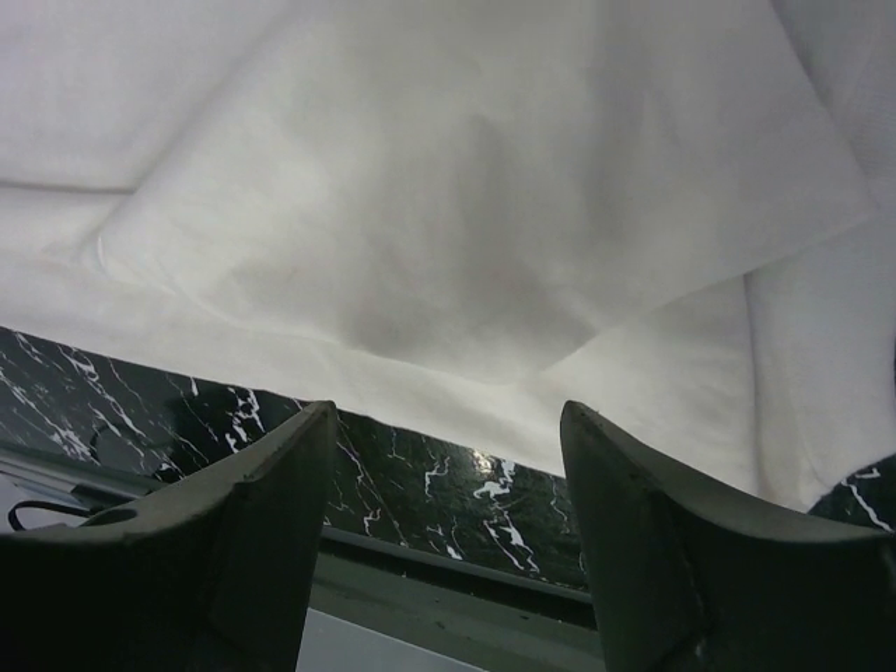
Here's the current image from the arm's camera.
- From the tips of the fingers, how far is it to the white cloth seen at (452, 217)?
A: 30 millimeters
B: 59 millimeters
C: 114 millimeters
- B
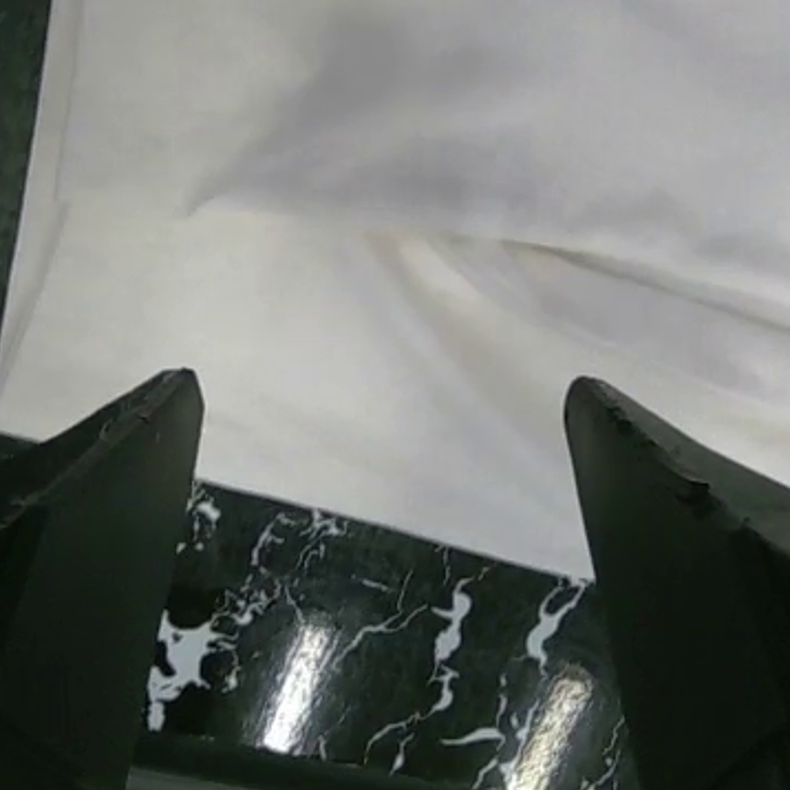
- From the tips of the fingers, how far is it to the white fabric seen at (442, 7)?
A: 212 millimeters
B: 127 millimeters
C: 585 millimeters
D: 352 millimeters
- B
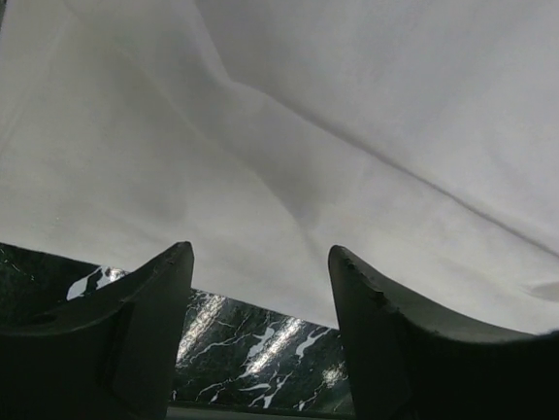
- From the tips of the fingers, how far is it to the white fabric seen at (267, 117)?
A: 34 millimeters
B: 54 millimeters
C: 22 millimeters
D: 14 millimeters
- B
